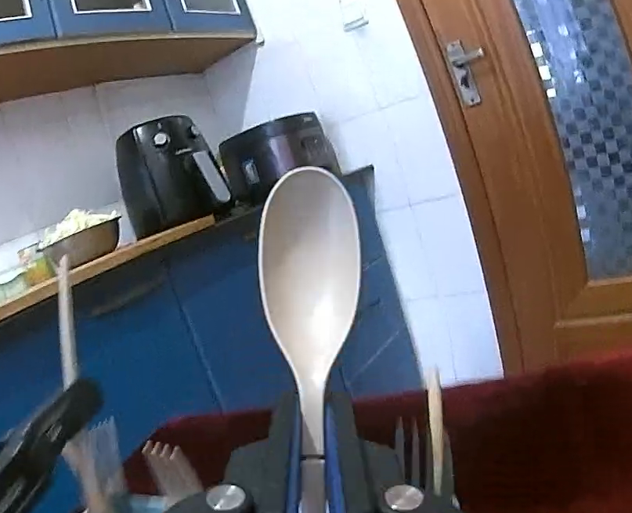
### Find out if pixel (193, 66) is farther than 0.7 m from the camera
(Y/N)
Y.

### Say how far pixel (498, 179) is from pixel (193, 66). Give it in m. Tell me briefly.
The distance separating pixel (498, 179) and pixel (193, 66) is roughly 1.07 m.

### How far off is pixel (444, 363) from whoever took this picture in m? Tell me briefly.
The distance from the camera to pixel (444, 363) is 1.51 m.

### Is pixel (366, 198) less than 0.6 m from the camera? (Y/N)
N.

### How much distance separates the camera from pixel (498, 179) in m? Tell me briefly.
Pixel (498, 179) sits 1.22 m from the camera.

### How far are pixel (366, 198) and pixel (444, 363) from each other in m? Tell me briefly.
The distance of pixel (366, 198) from pixel (444, 363) is about 0.59 m.

### How far off is pixel (135, 58) from whoever took this picture in m? Tell me briefly.
From the lens, pixel (135, 58) is about 1.22 m away.

### Given pixel (75, 293) and pixel (257, 106), return the one closer to the camera. Tell me briefly.
Looking at pixel (75, 293) and pixel (257, 106), the camera sits closer to pixel (75, 293).

